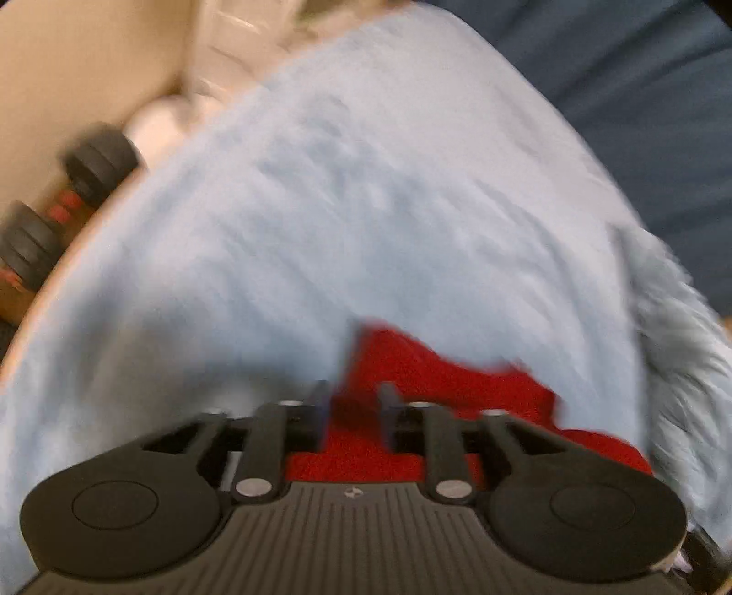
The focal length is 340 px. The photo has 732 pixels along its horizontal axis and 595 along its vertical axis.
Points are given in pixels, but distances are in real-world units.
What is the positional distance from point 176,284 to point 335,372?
0.141 m

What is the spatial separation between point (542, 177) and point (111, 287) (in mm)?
704

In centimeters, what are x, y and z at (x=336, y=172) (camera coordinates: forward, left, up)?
(32.3, 1.9, 13.4)

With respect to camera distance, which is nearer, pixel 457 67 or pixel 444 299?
pixel 444 299

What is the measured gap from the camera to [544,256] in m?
0.474

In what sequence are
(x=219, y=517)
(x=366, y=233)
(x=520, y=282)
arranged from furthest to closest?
(x=520, y=282), (x=366, y=233), (x=219, y=517)

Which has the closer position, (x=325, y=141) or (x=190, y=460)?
(x=190, y=460)

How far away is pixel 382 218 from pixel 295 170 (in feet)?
0.326

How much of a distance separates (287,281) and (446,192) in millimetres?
248

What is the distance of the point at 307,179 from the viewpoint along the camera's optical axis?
0.305m

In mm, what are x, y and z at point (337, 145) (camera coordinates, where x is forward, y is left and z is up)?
(335, 20, 171)

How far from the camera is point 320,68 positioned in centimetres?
36.9

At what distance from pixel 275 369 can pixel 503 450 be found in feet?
0.659

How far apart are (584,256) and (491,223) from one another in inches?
11.51

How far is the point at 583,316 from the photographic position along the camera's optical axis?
48.7 cm

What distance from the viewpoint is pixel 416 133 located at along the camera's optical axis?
0.412 metres

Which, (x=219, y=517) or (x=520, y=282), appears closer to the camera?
(x=219, y=517)

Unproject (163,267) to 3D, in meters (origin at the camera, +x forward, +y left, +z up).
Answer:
(0.230, 0.148, 0.030)

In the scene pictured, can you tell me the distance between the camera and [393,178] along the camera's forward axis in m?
0.362

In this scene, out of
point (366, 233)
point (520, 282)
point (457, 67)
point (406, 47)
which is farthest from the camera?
point (457, 67)

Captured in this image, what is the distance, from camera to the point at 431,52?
0.534 metres

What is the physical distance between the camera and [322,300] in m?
0.281

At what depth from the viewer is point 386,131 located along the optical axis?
1.258 feet
